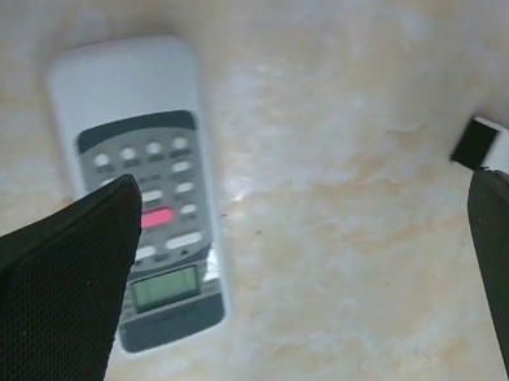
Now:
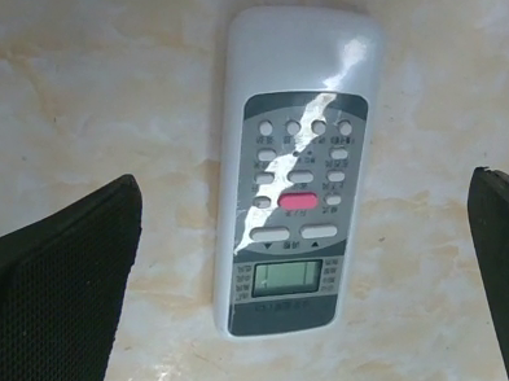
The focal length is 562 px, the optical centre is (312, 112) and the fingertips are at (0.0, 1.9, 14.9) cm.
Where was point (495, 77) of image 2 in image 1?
[322, 62]
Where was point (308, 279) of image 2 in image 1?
[189, 284]
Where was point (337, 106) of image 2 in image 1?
[165, 124]
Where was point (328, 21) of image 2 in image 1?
[136, 50]
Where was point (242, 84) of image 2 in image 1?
[70, 124]
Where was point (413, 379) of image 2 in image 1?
[331, 352]
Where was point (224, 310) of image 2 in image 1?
[119, 331]
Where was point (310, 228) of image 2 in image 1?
[174, 239]
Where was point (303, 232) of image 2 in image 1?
[168, 244]
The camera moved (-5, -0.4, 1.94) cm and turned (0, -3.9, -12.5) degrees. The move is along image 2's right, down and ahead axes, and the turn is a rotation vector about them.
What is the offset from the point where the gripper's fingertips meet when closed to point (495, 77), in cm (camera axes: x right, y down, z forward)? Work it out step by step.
Match in image 1: (322, 62)
Lens distortion: small
With the camera's turn undone = (322, 62) rotated by (0, 3.9, 12.5) degrees = (371, 69)
Parallax in x = 371 - 495 = -124 px
Pixels from centre = 371 - 312 = 59 px
Depth = (focal length * move right - pixels from centre * move ahead) / parallax = (562 * (-5) - 59 * 1.94) / (-124) = (-2810 - 114.46) / (-124) = -2924.46 / (-124) = 23.6 cm
Right of the camera = (x - centre x) * depth / focal length = (495 - 312) * 23.6 / 562 = 7.7 cm
Down from the camera = (y - centre y) * depth / focal length = (77 - 112) * 23.6 / 562 = -1.5 cm
Offset = (right, down, depth) - fingertips = (7.7, -1.5, 23.6) - (0.0, 1.9, 14.9) = (7.7, -3.4, 8.7) cm
Is that point where the fingertips would close? no
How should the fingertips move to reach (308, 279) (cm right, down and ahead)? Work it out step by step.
Match in image 1: (189, 284)
Lens distortion: small
With the camera's turn undone = (189, 284) rotated by (0, 3.9, 12.5) degrees = (195, 255)
Parallax in x = 195 - 308 = -113 px
Pixels from centre = 195 - 312 = -117 px
Depth = (focal length * move right - pixels from centre * move ahead) / parallax = (562 * (-5) - (-117) * 1.94) / (-113) = (-2810 - (-226.98)) / (-113) = -2583.02 / (-113) = 22.9 cm
Right of the camera = (x - centre x) * depth / focal length = (308 - 312) * 22.9 / 562 = -0.2 cm
Down from the camera = (y - centre y) * depth / focal length = (279 - 112) * 22.9 / 562 = 6.8 cm
Offset = (right, down, depth) - fingertips = (-0.2, 6.8, 22.9) - (0.0, 1.9, 14.9) = (-0.2, 4.9, 8.0) cm
Is that point where the fingertips would close? no
